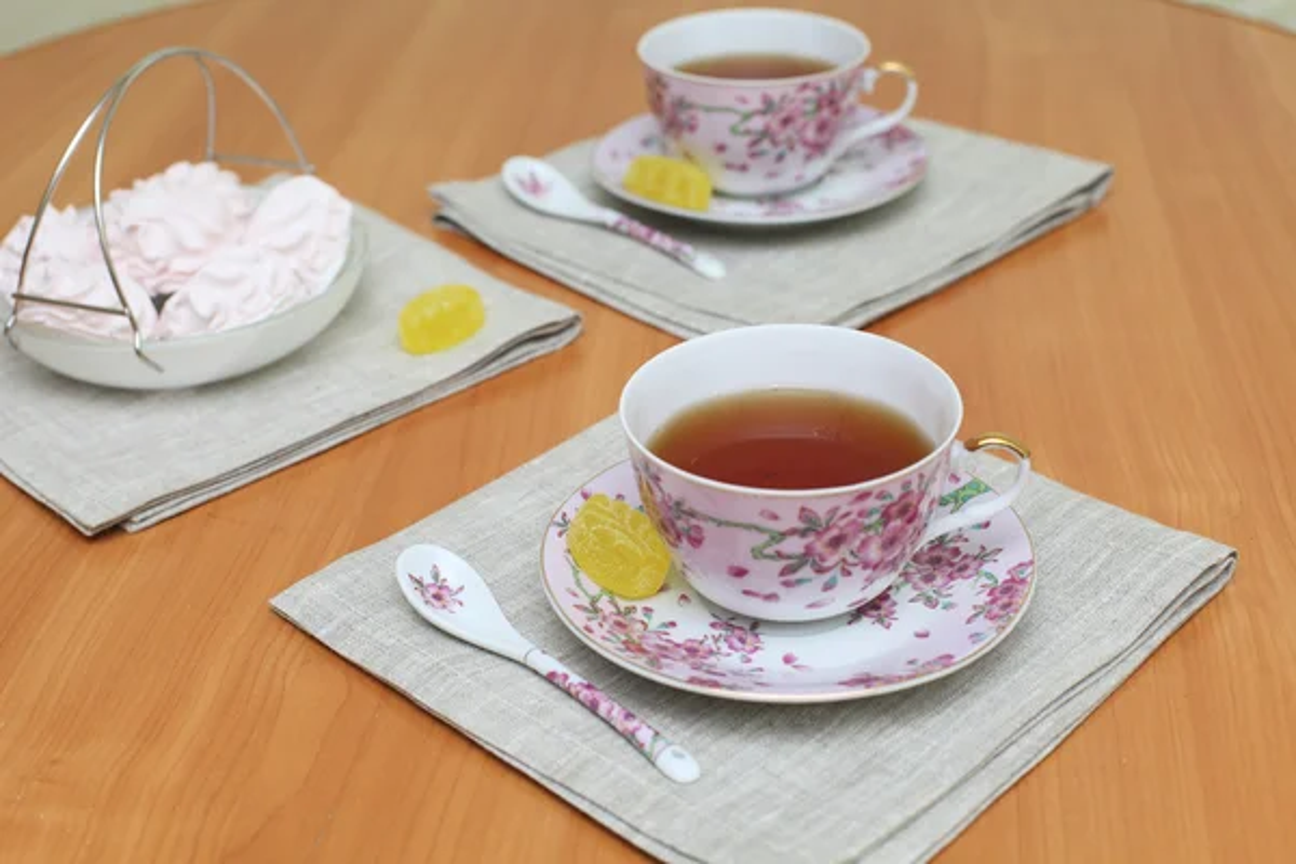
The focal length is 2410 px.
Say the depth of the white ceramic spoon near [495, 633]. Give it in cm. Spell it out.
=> seventy-two centimetres
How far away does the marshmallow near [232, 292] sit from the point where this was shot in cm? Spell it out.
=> eighty-six centimetres
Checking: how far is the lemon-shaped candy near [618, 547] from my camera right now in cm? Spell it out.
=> seventy-two centimetres
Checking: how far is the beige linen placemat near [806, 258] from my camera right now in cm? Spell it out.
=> ninety-six centimetres
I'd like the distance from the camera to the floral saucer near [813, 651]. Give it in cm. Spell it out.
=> seventy centimetres
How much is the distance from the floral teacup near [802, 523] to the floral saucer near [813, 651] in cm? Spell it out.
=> four centimetres
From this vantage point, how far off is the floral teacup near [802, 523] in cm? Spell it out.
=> sixty-eight centimetres
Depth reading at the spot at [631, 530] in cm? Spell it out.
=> seventy-three centimetres
